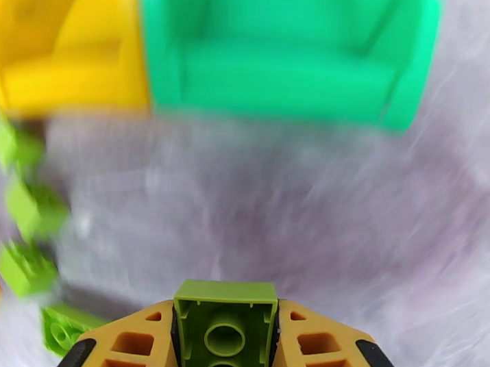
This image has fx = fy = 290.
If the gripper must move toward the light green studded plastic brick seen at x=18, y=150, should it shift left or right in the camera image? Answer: Left
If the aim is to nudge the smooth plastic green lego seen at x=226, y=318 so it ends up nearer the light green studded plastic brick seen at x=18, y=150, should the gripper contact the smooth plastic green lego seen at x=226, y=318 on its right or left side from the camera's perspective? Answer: Right
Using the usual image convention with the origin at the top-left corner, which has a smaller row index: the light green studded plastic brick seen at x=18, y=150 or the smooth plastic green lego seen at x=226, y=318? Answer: The light green studded plastic brick
